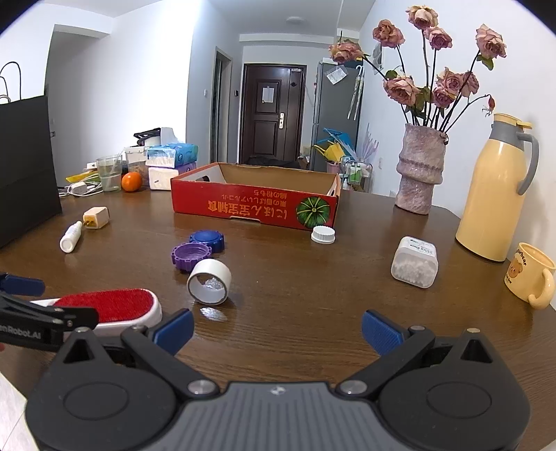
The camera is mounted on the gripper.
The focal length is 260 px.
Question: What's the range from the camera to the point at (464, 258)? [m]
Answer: Approximately 0.419 m

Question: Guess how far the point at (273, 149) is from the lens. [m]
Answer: Approximately 4.697 m

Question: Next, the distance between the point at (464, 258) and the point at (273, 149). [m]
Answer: Approximately 4.729 m

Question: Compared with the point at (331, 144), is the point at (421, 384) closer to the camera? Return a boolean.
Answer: True

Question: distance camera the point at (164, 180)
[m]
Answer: Approximately 0.647 m

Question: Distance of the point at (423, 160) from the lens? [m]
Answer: Approximately 0.564 m

